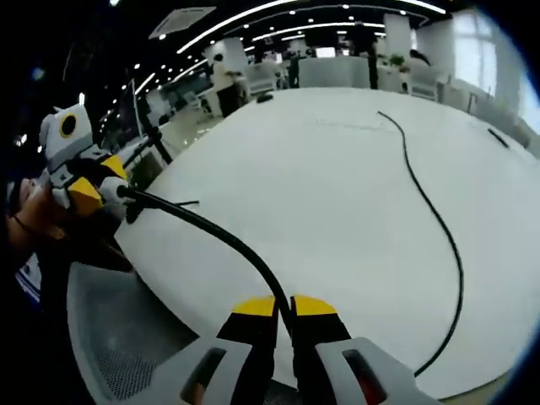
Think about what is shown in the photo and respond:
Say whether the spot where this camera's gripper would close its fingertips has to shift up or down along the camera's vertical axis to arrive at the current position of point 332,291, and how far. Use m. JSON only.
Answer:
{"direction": "down", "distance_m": 0.035}

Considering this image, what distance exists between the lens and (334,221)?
0.255m

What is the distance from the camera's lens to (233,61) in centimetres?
388.0

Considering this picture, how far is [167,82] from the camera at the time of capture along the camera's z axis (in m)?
3.721

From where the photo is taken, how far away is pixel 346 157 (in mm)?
352

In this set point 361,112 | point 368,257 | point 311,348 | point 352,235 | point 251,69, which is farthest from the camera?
point 251,69

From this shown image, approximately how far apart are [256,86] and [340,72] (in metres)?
2.152

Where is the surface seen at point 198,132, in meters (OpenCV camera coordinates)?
(-1.695, -1.651, 3.296)

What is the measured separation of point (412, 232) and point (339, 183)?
153mm

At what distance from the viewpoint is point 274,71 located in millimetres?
2313

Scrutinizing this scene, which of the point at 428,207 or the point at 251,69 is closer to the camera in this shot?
the point at 428,207

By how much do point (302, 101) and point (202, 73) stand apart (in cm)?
569.6

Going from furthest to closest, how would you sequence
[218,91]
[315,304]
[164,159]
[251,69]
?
1. [218,91]
2. [251,69]
3. [164,159]
4. [315,304]

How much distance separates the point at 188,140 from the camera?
3133 mm

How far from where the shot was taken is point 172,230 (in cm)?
33.2

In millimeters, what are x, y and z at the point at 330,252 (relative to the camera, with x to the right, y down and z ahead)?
(69, 57, 223)

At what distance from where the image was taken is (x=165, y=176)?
52.8 centimetres

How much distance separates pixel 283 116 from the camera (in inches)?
24.05

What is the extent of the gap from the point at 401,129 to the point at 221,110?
3693 mm

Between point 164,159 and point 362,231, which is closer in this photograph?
point 362,231

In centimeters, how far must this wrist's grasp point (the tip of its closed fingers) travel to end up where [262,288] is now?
9.9

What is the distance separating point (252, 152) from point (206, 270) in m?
0.327

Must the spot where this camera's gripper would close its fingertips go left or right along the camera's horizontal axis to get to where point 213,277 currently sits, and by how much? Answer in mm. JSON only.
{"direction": "left", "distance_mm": 99}

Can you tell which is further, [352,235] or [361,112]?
[361,112]

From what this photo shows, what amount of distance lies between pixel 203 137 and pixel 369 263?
2.494 ft

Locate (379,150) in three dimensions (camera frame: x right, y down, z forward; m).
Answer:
(0.231, -0.134, 0.346)

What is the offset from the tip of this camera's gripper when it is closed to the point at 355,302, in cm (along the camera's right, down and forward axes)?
(8.5, 4.5, 4.6)
